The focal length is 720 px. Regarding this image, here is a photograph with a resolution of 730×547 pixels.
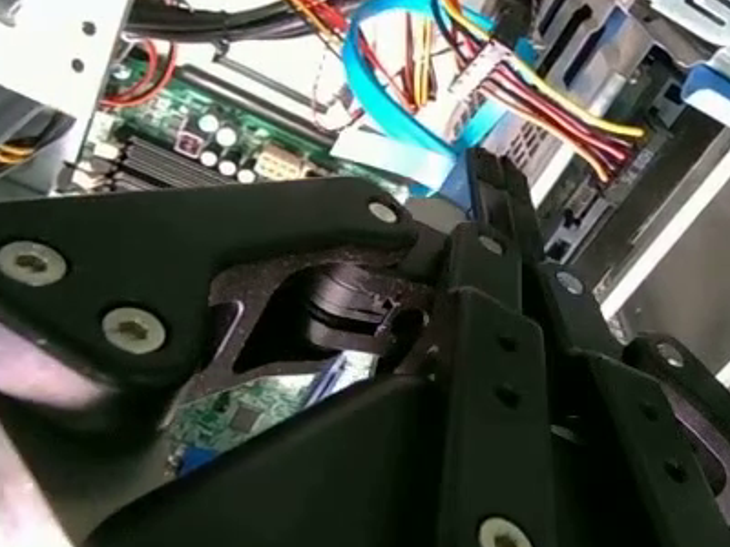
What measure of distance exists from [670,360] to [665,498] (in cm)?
4.4

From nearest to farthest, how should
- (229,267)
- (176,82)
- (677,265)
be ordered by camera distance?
(229,267) < (677,265) < (176,82)

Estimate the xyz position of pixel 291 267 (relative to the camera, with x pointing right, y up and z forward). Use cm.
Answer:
(-1.0, 0.1, 10.1)

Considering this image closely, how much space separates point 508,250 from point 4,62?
0.128m

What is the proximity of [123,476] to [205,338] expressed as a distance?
15 mm

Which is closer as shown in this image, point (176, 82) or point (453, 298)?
point (453, 298)

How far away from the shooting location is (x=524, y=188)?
153 mm

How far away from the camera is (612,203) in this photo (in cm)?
19.4

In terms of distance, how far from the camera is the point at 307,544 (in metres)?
0.067

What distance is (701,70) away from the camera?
17.0 centimetres

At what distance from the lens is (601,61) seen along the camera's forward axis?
19.7cm

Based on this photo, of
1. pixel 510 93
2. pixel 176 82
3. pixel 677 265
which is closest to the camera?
pixel 510 93

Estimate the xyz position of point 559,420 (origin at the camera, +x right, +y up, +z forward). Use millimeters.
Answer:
(28, -21, 102)

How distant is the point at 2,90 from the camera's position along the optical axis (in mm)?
218

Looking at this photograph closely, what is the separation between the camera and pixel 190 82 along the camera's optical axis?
0.332 metres

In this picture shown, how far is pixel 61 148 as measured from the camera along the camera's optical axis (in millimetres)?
355

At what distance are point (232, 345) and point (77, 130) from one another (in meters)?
0.281

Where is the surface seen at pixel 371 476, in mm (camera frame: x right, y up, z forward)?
(1, -21, 76)

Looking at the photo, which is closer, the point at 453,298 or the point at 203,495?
the point at 203,495

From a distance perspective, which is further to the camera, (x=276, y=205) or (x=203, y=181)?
(x=203, y=181)

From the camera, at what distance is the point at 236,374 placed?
0.104 meters

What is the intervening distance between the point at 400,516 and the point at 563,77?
182 mm

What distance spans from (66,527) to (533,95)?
142mm
